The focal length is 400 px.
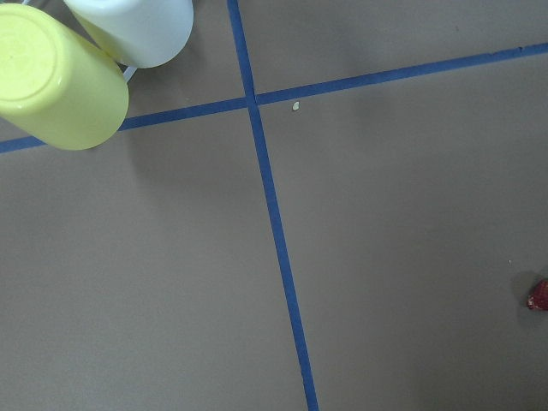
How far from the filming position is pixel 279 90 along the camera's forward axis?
0.362 metres

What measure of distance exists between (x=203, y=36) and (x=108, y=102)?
0.473 ft

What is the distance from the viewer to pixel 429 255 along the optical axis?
0.377 meters

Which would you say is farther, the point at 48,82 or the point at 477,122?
the point at 477,122

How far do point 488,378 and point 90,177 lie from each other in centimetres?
41.9

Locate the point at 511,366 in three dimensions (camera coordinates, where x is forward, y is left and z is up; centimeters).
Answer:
(38.7, -23.2, -15.5)

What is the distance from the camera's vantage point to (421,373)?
0.381 metres

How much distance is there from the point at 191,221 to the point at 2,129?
0.594 feet

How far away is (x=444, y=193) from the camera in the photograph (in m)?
0.377

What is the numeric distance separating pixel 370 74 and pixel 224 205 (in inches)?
7.12

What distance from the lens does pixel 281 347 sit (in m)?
0.370

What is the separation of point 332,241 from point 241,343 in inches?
4.97

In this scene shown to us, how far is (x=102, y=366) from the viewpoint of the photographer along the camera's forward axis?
35.8cm

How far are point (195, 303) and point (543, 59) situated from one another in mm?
402

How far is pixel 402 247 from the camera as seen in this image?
375 mm

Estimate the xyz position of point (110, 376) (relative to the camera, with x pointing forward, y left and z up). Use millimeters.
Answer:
(359, 148, -152)

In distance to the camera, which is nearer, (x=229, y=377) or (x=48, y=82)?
(x=48, y=82)

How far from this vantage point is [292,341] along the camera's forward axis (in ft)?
1.215

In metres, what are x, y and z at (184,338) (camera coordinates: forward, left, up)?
(0.363, 0.082, -0.119)

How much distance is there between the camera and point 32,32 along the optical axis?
0.196 meters
